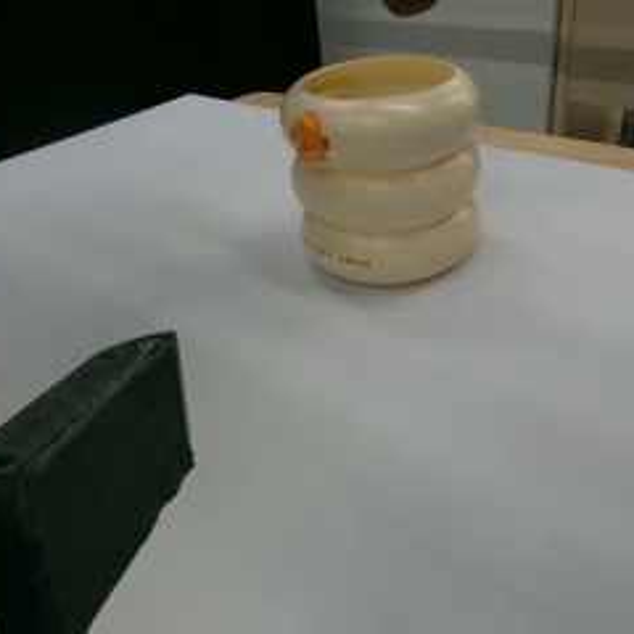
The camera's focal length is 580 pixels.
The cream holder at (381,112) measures 3.8 in across.
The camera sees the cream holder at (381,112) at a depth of 10.1 in.
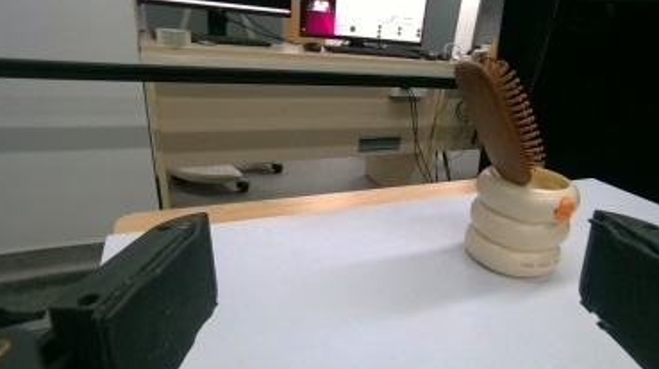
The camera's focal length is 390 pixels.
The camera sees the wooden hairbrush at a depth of 12.8 in.
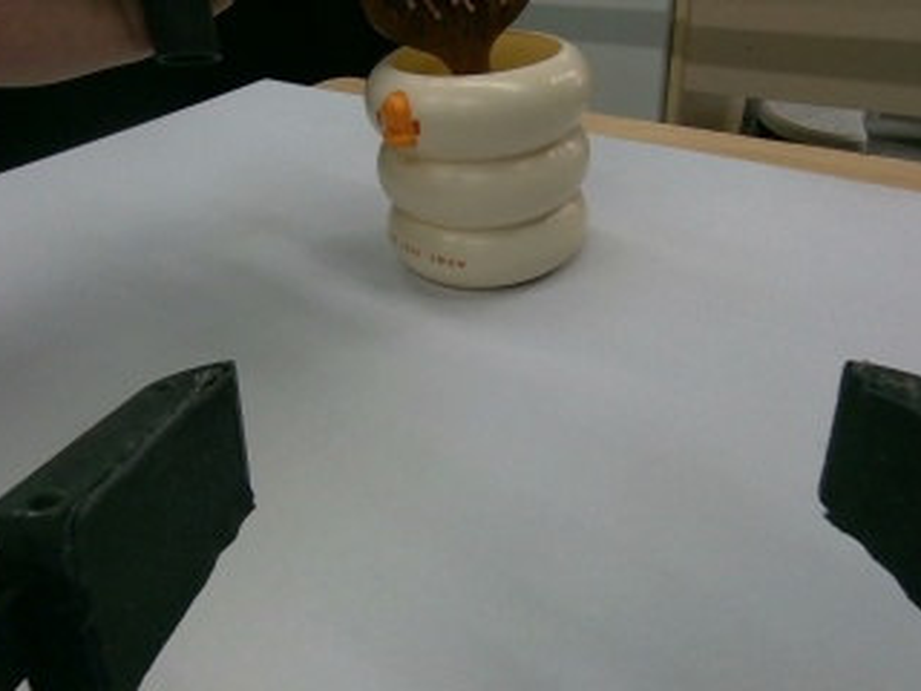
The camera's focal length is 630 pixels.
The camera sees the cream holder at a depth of 10.3 in.
